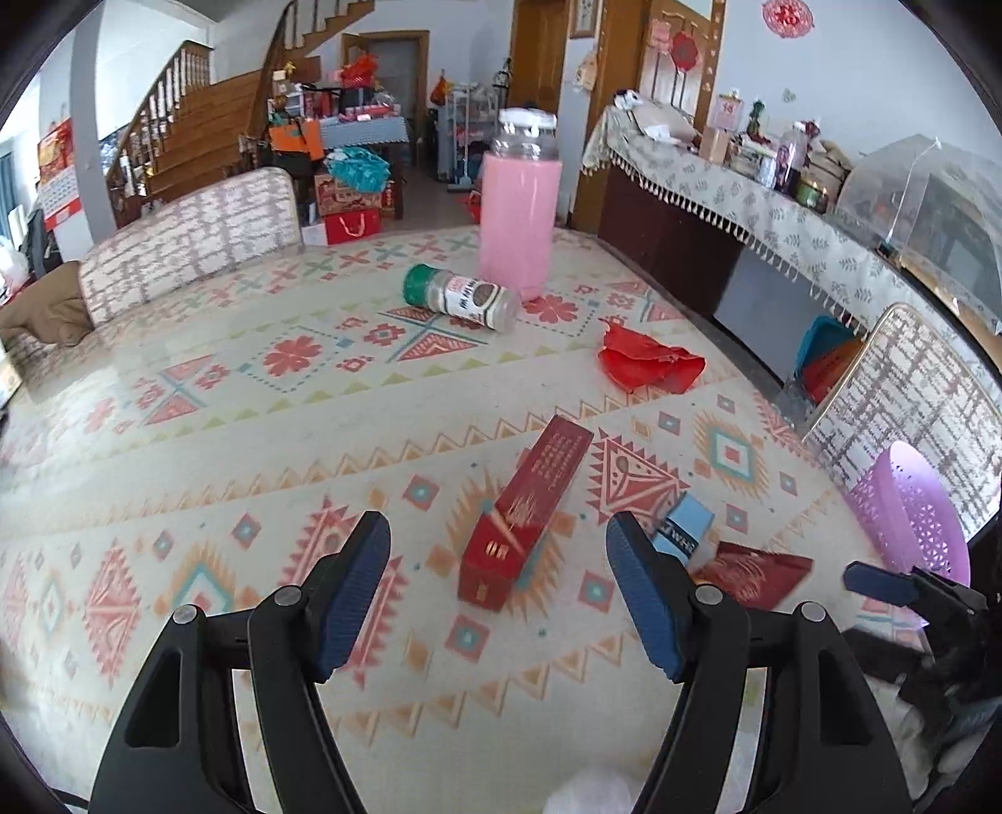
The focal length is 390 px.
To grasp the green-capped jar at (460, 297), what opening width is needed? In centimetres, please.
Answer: About 4 cm.
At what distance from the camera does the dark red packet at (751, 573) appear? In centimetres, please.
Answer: About 15 cm from the camera.
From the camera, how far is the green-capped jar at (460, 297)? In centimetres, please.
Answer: Roughly 31 cm from the viewpoint.
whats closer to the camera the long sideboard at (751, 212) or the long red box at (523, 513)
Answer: The long red box, it seems.
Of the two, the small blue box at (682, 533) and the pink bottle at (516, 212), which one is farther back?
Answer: Farther: the pink bottle
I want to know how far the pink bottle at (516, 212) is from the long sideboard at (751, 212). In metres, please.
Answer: I'd say 0.96 m.
